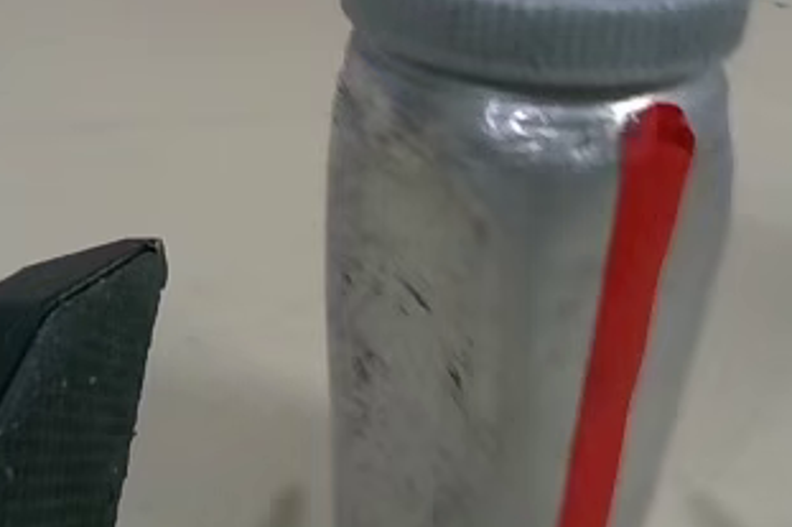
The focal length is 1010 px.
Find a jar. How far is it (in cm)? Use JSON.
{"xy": [530, 151], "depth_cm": 10.2}
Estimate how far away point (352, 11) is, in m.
0.110
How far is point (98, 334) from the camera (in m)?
0.086
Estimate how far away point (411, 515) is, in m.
0.137
